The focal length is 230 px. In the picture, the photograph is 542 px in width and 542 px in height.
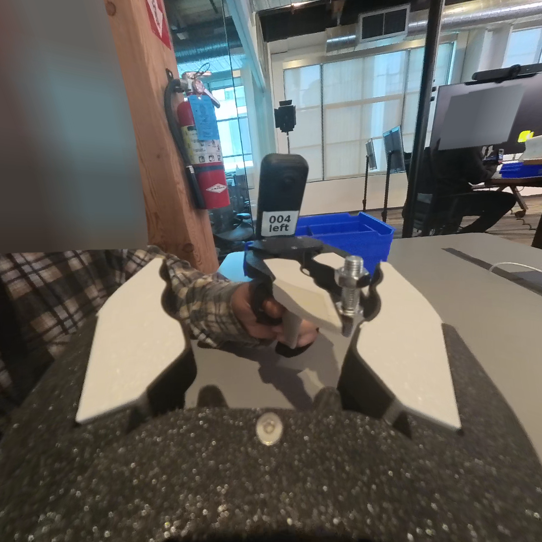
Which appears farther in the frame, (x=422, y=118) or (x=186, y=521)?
(x=422, y=118)

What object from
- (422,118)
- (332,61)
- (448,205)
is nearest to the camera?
(422,118)

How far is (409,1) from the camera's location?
324.8 cm

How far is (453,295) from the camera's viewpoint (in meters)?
0.384

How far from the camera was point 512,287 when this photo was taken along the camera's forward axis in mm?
385

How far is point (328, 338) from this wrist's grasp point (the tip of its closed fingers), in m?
0.215

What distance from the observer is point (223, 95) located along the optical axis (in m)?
4.179

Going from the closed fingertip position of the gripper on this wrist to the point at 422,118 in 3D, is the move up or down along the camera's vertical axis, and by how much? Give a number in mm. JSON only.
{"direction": "up", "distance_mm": 684}

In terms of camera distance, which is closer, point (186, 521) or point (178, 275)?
point (186, 521)

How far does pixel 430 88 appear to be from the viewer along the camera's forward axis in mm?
997

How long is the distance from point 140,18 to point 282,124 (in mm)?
3004

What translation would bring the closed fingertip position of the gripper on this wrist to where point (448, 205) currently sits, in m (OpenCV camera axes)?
(1.535, -0.559, 1.817)

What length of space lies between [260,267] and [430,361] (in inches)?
5.01

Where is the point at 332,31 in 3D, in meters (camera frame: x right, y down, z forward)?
(0.929, -3.612, 3.425)

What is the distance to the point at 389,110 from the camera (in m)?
4.387

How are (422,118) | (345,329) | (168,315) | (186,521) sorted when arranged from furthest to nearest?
(422,118)
(345,329)
(168,315)
(186,521)

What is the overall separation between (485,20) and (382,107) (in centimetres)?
151.6

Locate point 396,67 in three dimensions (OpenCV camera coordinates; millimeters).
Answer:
(2274, -3680, 4120)

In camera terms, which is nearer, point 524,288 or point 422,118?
point 524,288

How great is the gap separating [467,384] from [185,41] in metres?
4.900

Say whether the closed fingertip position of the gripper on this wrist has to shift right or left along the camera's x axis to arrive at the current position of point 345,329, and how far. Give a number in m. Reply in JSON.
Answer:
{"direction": "right", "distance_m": 0.043}

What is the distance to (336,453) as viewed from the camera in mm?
46

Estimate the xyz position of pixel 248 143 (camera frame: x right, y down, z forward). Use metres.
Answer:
(-0.429, -2.432, 4.350)

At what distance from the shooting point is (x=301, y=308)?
13.8cm

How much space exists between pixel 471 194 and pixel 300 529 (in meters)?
2.572

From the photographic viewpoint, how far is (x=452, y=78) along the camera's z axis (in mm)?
4001

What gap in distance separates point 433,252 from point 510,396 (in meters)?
0.425
